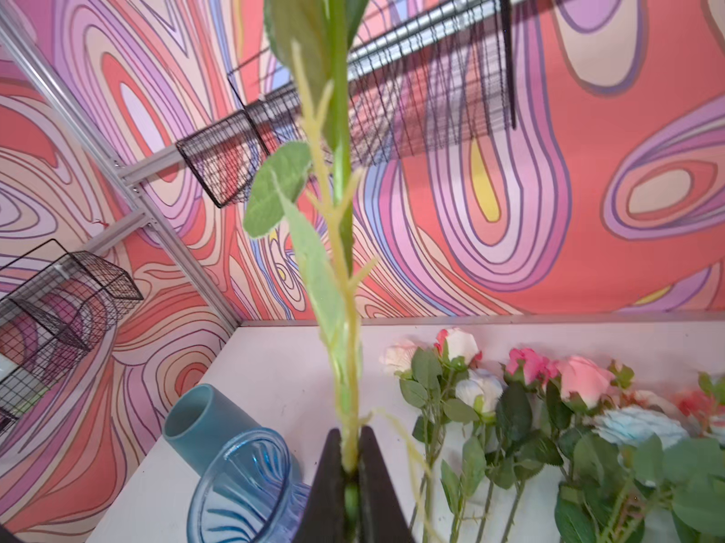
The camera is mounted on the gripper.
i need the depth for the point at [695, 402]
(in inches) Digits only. 13
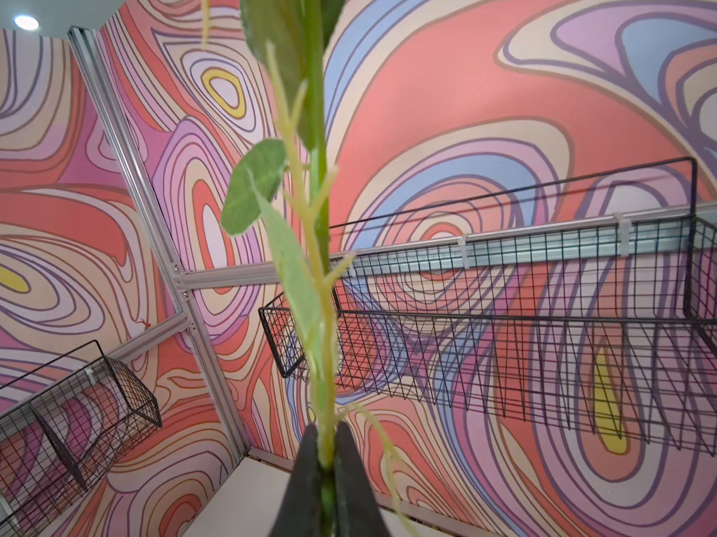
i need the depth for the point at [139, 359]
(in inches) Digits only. 23
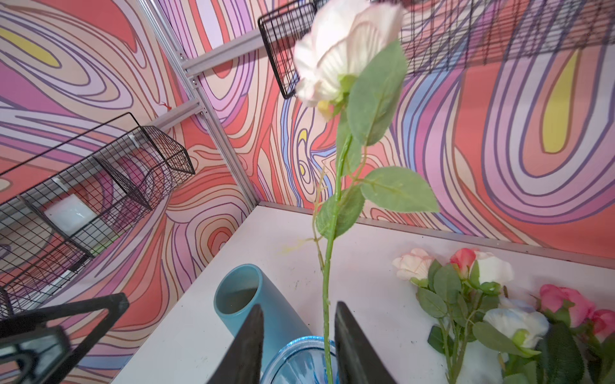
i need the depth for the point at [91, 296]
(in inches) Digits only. 20
